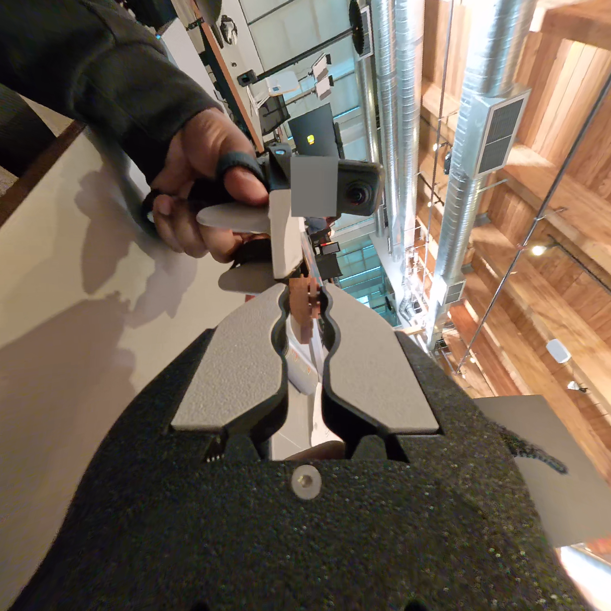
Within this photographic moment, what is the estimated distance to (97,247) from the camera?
0.538 ft

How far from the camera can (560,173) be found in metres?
2.069

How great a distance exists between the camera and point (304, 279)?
13.8 cm

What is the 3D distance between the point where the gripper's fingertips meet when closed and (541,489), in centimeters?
76.9

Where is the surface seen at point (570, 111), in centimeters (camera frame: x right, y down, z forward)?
(249.8, -182.4, 241.4)

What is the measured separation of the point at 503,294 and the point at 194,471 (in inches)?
216.92

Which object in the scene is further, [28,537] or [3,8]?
[3,8]

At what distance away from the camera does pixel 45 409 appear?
0.112 m

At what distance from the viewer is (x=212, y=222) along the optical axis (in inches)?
5.95

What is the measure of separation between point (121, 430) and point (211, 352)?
30 mm

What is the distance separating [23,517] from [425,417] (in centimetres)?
14.9

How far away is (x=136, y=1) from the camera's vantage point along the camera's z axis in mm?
1358

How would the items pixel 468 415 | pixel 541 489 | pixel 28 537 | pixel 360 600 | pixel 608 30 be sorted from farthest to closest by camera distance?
pixel 608 30 > pixel 541 489 > pixel 28 537 > pixel 468 415 > pixel 360 600

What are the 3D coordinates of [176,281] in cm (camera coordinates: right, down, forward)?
(-11.6, -2.2, 23.1)

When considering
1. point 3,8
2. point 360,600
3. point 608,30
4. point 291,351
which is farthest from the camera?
point 608,30

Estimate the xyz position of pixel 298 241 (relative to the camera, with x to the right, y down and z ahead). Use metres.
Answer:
(-0.004, -0.037, 0.148)

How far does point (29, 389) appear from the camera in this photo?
0.360 feet

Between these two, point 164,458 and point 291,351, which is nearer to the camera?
point 164,458

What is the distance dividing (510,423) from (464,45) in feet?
15.784

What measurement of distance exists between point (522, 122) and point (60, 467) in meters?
4.450

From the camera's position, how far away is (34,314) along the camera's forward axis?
0.394 feet

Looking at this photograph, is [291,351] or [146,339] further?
[291,351]

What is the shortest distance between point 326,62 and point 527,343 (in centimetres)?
553.6

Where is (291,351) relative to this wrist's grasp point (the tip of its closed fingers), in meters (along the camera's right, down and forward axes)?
(-0.020, 0.078, 0.240)

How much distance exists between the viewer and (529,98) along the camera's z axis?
110.25 inches

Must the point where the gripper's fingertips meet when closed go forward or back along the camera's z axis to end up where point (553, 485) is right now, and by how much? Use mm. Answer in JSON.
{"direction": "forward", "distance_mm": 419}

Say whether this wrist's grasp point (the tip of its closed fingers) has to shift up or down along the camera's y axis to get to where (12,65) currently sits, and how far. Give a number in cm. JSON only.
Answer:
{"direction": "up", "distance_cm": 14.0}
